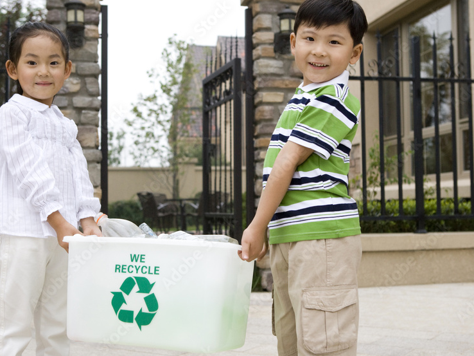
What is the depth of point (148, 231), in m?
1.80
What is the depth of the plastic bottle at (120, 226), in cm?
179.0
